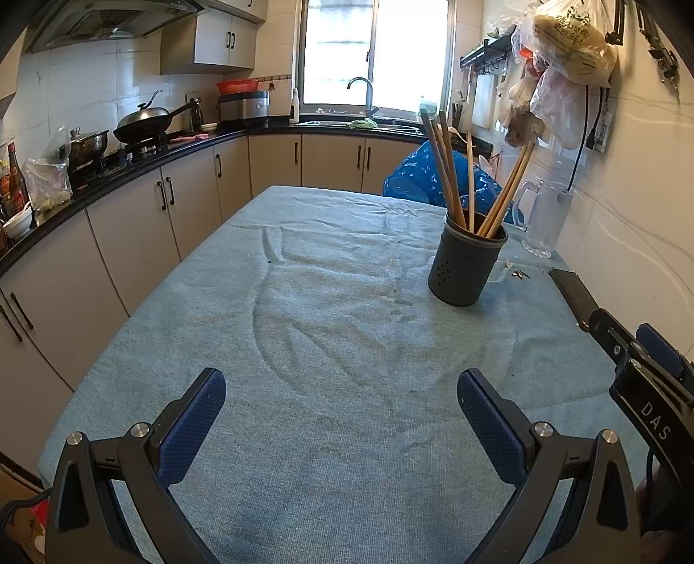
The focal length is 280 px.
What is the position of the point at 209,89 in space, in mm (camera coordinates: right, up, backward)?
(-1007, 1439, -1470)

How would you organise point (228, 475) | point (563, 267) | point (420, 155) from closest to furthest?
point (228, 475) → point (563, 267) → point (420, 155)

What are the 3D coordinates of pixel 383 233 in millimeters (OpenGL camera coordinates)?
(63, 84, -464)

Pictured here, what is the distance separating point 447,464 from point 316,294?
0.228 m

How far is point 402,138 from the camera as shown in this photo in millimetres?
1325

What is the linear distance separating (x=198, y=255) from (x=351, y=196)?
13.97 inches

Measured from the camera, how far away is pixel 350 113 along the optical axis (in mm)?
1809

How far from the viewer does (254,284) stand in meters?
0.325

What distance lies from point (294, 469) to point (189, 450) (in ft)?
0.408

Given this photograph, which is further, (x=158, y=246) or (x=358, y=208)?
(x=158, y=246)

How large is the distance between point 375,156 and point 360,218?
1085 mm

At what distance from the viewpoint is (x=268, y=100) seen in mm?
1408

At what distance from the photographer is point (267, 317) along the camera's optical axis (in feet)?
0.929

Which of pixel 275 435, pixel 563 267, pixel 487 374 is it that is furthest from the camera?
pixel 563 267

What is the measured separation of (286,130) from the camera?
4.573 ft

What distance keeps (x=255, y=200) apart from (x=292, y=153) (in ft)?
3.611

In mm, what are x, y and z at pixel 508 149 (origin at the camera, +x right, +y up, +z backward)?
(762, 631, -1027)

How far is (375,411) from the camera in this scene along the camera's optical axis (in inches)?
8.21

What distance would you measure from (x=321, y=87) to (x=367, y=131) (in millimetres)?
867

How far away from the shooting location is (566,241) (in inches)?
23.64

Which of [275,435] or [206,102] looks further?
[206,102]

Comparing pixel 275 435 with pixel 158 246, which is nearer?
pixel 275 435

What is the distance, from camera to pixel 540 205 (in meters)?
0.438
